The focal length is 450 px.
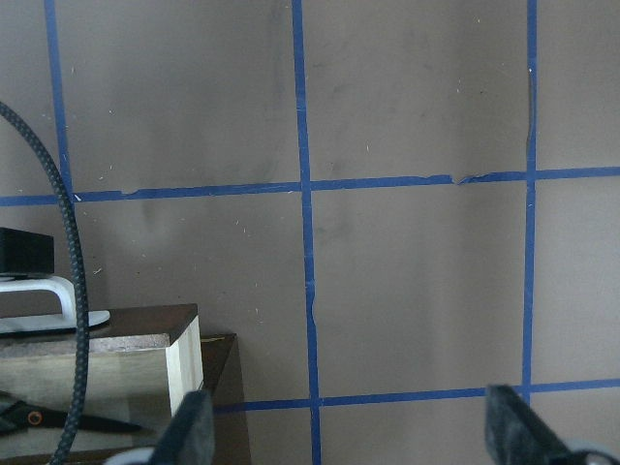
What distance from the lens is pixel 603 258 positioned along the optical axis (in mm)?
486

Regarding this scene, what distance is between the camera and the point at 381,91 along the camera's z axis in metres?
0.46

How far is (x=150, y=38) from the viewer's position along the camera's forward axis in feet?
1.45

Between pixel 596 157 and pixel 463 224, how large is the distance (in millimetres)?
156

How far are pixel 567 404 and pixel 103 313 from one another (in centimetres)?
49.6

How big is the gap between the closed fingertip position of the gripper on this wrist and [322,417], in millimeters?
368

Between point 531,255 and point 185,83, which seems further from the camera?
point 531,255

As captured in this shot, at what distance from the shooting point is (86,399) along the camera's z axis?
330mm

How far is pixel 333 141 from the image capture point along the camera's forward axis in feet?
1.51

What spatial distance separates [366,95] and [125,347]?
32.2 cm

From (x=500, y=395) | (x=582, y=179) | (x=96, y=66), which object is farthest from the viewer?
(x=582, y=179)

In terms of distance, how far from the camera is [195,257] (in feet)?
1.55

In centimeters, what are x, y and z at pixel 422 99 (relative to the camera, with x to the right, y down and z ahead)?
(11.4, -13.8, 45.9)

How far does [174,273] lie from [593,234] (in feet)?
1.47

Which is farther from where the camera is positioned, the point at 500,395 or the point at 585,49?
the point at 585,49

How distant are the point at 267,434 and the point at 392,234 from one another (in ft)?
0.85

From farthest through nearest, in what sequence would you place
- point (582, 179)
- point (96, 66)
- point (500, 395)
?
point (582, 179) → point (96, 66) → point (500, 395)

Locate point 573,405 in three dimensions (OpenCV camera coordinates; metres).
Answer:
(0.298, 0.194, 0.507)

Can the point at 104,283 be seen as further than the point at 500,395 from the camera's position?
Yes

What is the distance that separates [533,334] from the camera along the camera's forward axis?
1.623 ft

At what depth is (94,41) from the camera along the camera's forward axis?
442 mm

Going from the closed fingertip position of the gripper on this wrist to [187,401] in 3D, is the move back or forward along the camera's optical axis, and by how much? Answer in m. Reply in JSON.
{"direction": "back", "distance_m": 0.024}

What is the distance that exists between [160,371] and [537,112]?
17.04 inches

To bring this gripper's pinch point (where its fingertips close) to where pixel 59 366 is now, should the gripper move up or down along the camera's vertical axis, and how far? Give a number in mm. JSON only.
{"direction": "down", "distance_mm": 37}

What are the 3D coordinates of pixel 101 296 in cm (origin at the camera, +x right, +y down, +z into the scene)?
(-22.1, 6.6, 47.4)

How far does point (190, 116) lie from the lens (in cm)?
45.4

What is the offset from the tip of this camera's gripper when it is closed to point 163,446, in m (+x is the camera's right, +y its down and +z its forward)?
(-0.049, -0.005, -0.048)
